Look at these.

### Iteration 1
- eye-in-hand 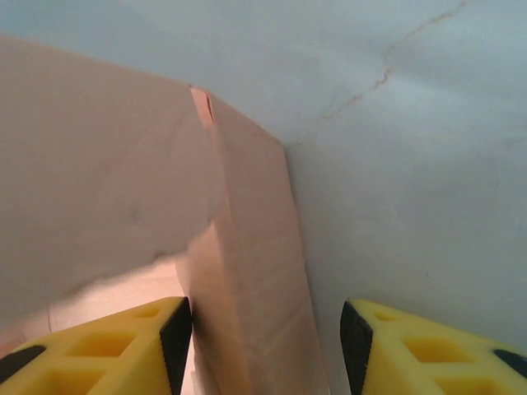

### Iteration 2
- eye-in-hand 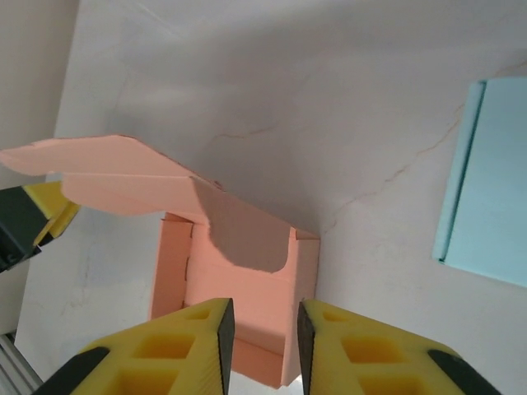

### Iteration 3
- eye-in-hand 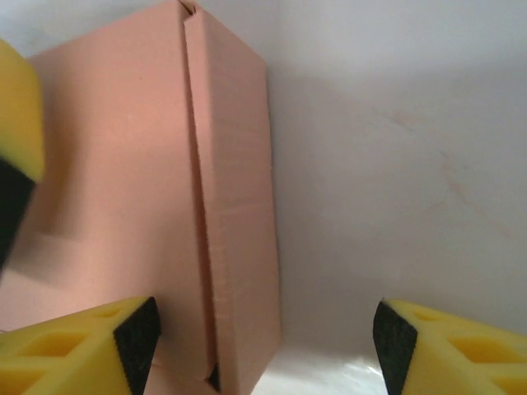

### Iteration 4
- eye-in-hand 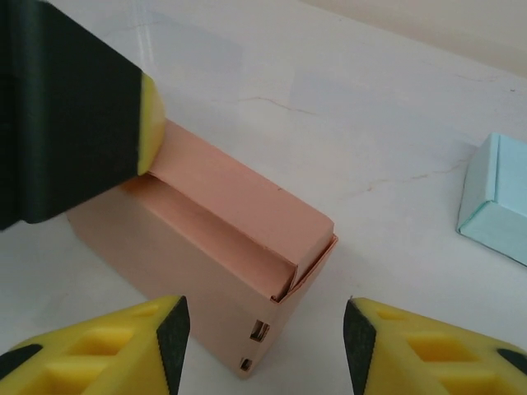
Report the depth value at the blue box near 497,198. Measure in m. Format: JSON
{"answer_m": 0.238}
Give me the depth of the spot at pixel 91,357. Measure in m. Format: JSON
{"answer_m": 0.060}
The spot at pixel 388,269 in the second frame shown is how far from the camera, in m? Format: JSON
{"answer_m": 0.228}
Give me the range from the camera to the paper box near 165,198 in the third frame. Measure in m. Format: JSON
{"answer_m": 0.090}
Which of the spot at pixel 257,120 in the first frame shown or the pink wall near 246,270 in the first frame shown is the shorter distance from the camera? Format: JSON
{"answer": "pink wall near 246,270 in the first frame shown"}
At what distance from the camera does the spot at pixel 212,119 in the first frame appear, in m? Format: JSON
{"answer_m": 0.073}
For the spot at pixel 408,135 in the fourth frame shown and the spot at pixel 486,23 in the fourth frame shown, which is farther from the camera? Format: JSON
{"answer": "spot at pixel 486,23 in the fourth frame shown"}
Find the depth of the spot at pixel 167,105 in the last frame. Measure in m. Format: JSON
{"answer_m": 0.331}
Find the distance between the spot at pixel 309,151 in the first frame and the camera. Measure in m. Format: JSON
{"answer_m": 0.105}
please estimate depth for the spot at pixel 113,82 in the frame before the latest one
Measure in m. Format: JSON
{"answer_m": 0.094}
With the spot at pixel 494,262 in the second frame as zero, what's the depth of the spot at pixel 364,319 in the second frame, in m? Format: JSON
{"answer_m": -0.082}
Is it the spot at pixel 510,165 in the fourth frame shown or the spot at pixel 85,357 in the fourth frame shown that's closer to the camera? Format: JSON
{"answer": "spot at pixel 85,357 in the fourth frame shown"}
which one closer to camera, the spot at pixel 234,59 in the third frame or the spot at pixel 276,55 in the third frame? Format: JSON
{"answer": "spot at pixel 234,59 in the third frame"}
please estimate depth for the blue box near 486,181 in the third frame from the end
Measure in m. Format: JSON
{"answer_m": 0.164}
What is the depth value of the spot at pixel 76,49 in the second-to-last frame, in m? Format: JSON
{"answer_m": 0.100}
